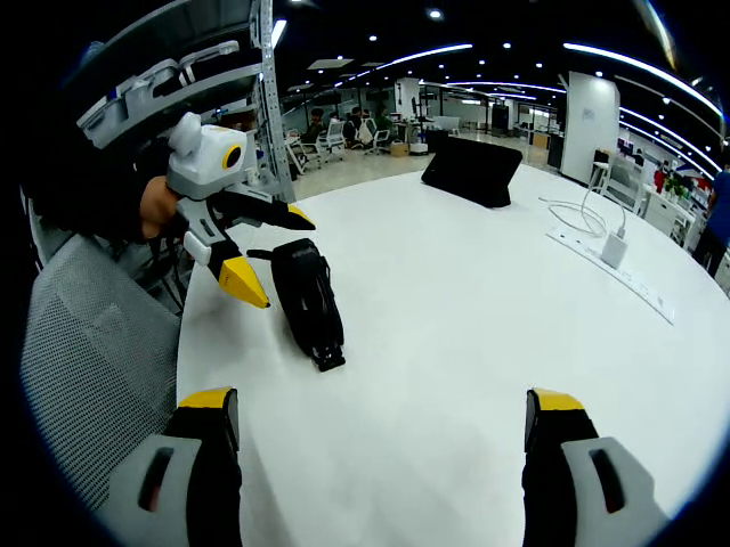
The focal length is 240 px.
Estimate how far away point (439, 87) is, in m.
4.650
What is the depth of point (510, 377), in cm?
16.6
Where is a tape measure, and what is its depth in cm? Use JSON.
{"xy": [306, 299], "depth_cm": 18.1}
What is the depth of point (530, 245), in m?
0.314
